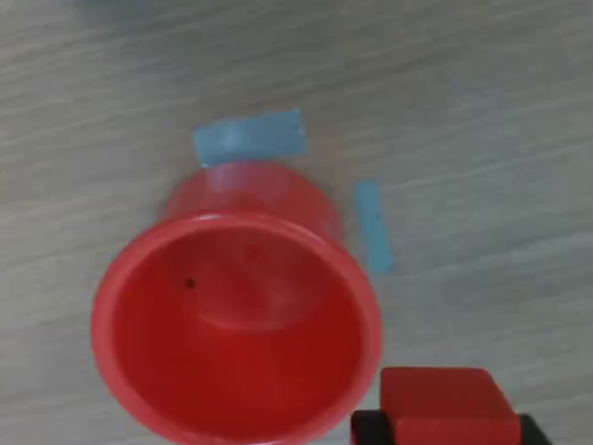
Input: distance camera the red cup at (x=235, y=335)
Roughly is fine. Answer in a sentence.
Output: The z-distance from the camera to the red cup at (x=235, y=335) is 307 millimeters.
